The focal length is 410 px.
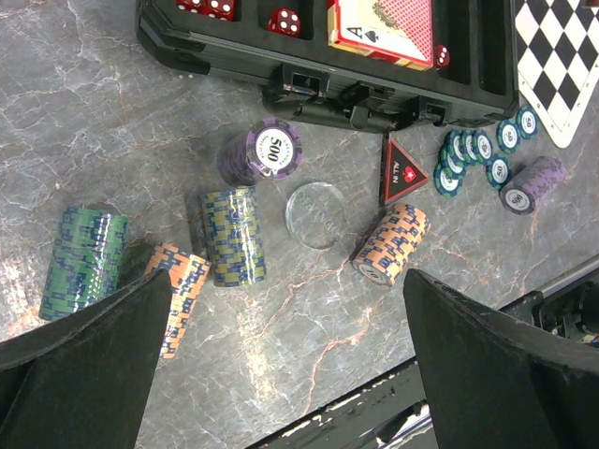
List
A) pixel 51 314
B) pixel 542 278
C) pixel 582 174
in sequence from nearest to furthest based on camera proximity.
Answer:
pixel 51 314
pixel 542 278
pixel 582 174

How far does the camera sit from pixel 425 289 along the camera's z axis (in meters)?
0.12

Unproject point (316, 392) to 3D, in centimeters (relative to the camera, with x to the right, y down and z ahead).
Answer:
(1.5, 14.6, 35.0)

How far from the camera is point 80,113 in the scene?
0.870ft

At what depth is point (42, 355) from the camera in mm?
72

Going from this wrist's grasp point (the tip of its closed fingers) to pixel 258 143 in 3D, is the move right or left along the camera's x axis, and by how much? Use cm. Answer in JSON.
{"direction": "left", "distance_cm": 2.1}

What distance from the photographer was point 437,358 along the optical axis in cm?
11.5

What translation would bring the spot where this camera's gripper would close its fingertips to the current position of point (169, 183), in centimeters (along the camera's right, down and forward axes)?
(-9.0, -4.9, 14.3)

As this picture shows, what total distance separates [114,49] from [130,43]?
0.039ft

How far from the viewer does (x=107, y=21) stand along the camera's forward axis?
0.27 metres

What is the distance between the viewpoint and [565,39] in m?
0.53

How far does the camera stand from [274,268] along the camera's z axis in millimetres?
332

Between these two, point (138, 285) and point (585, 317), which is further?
point (585, 317)

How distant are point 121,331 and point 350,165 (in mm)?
292

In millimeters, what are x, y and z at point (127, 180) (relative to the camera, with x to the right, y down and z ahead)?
(-120, -31, 279)

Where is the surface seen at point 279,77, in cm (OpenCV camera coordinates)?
(-1.4, -9.9, 27.1)

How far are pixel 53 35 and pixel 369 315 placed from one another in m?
0.33

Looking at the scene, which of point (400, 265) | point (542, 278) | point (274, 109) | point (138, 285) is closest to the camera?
point (138, 285)

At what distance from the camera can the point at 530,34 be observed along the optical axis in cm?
49.0

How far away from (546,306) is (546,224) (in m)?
0.10

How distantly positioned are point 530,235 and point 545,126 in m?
0.14

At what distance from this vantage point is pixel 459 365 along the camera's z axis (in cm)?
10.0

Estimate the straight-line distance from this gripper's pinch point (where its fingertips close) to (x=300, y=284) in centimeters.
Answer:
19.7

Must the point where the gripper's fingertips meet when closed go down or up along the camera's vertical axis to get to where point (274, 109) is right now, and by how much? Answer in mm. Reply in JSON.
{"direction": "up", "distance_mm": 108}

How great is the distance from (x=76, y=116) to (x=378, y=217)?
0.853 ft

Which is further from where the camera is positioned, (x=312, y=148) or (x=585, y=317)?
(x=585, y=317)

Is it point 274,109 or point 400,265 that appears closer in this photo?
point 274,109
